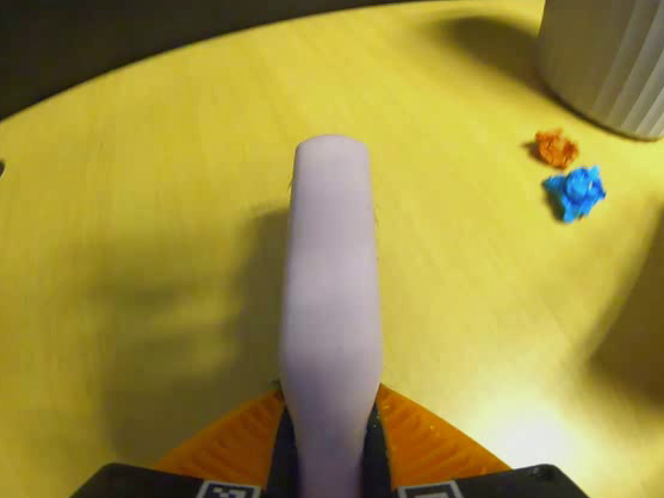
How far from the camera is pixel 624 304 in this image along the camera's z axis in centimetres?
19.2

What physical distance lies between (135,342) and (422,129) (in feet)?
0.873

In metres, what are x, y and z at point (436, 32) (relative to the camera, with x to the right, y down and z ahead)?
(0.127, -0.287, 0.371)

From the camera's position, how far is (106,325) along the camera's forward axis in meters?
0.203

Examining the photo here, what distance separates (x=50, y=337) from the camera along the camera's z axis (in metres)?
0.197

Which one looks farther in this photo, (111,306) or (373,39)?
(373,39)

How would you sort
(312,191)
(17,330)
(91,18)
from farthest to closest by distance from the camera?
(91,18) → (17,330) → (312,191)

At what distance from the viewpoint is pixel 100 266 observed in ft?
0.739

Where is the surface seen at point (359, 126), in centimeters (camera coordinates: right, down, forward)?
(2.2, -10.8, 28.3)

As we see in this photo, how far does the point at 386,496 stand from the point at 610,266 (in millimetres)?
224

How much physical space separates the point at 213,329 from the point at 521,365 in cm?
17.1

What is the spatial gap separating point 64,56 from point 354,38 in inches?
13.59

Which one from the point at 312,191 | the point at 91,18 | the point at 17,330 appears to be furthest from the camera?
the point at 91,18

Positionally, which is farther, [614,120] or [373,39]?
[373,39]

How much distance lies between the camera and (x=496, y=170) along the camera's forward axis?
0.254 meters

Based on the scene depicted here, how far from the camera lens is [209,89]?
32.4cm

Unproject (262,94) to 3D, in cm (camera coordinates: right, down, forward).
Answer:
(-6.3, -15.7, 31.4)

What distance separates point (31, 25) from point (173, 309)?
1.257ft

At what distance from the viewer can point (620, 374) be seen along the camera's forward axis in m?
0.169

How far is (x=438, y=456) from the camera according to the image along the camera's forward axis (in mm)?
94

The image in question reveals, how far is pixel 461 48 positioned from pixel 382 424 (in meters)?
0.416

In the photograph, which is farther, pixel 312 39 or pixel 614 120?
pixel 312 39

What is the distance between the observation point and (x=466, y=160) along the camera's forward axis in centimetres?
26.0
